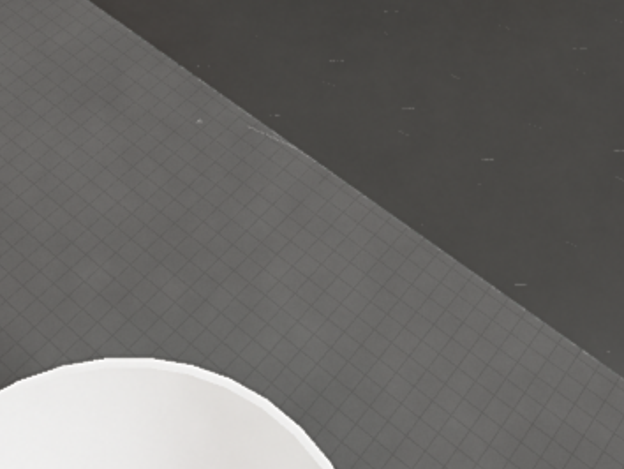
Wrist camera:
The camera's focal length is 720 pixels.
Q: What's the z-distance of point <372, 104> from the camera? Answer in metres.
A: 1.34
Q: Checking: how far is point <319, 143> from point <443, 277>? Answer in metres.
A: 1.01
Q: Compute the depth of point <439, 302> in camera coordinates. Answer in metres.
A: 0.29
Q: I'd like the distance from the camera to point <443, 277>. Answer in metres.
A: 0.30
Q: Give me the depth of point <251, 73>. Answer in metres.
A: 1.36
Q: how far away is point <337, 124> from point <251, 73>
Answer in metres.
A: 0.20
Q: How far from the camera would you say point <337, 124> is? Answer in metres.
A: 1.31
Q: Work out how far point <372, 104> is from point <439, 302>. Answer in metres.
A: 1.08
